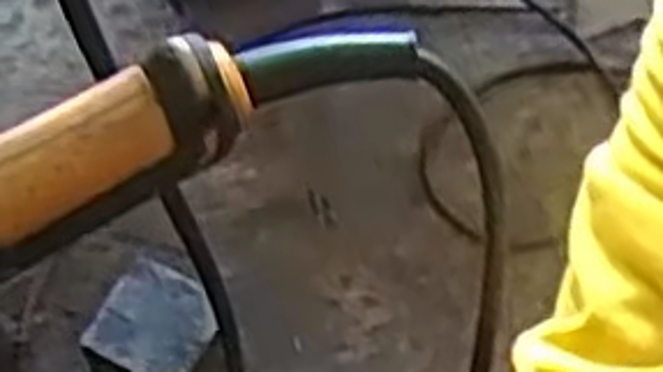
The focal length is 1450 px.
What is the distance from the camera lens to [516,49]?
1.45 meters

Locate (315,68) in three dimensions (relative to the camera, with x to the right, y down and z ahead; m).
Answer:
(-0.004, -0.031, 0.390)

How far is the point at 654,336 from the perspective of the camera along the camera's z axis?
0.34m

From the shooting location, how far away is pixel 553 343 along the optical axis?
0.36m

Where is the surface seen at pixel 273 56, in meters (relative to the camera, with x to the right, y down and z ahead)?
(-0.015, -0.034, 0.387)

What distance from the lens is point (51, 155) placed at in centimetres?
37.2

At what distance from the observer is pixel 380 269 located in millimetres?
1359

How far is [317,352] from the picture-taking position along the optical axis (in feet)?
4.31

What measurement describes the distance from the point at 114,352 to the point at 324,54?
0.85 m

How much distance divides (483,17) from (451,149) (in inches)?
6.55

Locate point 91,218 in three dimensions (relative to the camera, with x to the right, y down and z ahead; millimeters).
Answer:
(-64, 9, 385)

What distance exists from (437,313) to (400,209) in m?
0.11

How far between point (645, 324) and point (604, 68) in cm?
110.9

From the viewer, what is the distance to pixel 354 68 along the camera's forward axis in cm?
39.5

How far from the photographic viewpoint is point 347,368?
130.2 cm

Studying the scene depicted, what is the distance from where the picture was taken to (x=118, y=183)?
0.38 m
